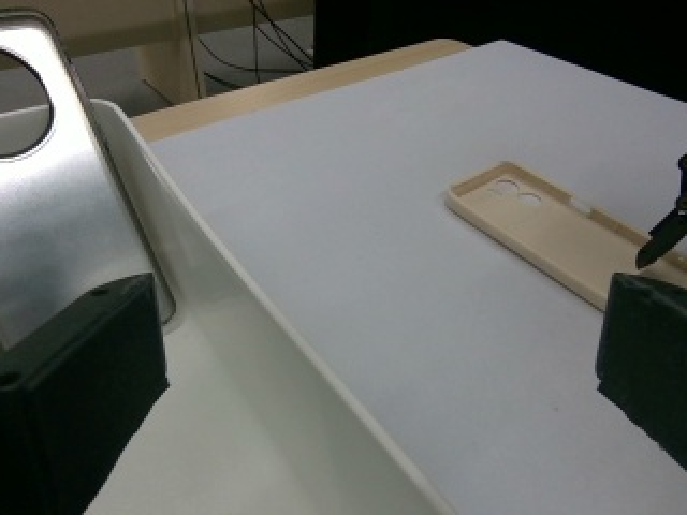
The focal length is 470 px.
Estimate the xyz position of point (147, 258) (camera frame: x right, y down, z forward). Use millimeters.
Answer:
(-104, 1, 246)

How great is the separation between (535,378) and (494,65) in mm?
452

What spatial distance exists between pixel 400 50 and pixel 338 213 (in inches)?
16.45

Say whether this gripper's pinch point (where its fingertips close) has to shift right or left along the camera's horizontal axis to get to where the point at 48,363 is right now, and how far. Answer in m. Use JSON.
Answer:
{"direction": "left", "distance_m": 0.049}

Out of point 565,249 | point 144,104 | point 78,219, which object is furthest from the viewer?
point 144,104

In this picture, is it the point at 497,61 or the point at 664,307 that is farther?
the point at 497,61

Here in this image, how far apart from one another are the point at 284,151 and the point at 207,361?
21.7 cm

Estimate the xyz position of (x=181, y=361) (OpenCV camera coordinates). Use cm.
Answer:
(-8.2, 5.2, 23.4)

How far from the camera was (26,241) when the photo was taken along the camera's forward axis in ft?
0.71

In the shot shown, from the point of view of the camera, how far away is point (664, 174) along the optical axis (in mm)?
399

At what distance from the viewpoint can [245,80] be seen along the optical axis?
2030 mm

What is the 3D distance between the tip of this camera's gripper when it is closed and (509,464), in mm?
141

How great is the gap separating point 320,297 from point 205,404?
0.09 meters

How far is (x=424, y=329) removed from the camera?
26.1 centimetres

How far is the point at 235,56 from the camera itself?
2161 mm

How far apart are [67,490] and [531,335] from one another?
24.4 centimetres

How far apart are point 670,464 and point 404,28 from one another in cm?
143.9

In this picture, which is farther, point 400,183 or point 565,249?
point 400,183

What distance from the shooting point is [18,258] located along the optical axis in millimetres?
216

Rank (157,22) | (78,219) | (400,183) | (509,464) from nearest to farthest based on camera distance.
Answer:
(509,464) → (78,219) → (400,183) → (157,22)

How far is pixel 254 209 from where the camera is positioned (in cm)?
33.3

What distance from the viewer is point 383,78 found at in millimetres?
525

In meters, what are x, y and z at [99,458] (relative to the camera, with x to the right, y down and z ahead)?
(-0.038, 0.031, 0.072)

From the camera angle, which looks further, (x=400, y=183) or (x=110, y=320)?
(x=400, y=183)

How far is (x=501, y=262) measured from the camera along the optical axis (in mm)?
306

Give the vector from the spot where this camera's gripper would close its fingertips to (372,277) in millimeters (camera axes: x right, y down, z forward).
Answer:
(9, 5, 175)

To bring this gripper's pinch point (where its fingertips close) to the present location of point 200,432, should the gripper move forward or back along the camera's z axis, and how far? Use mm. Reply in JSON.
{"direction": "forward", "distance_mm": 94}
